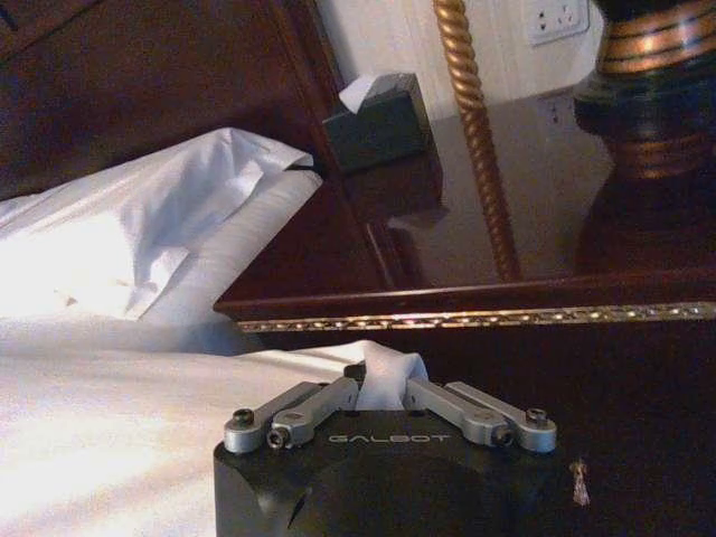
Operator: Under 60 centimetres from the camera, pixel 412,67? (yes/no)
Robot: no
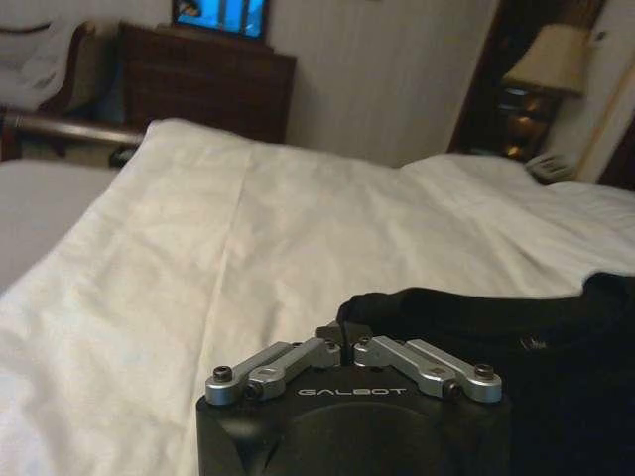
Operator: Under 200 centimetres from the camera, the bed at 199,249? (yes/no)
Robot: yes
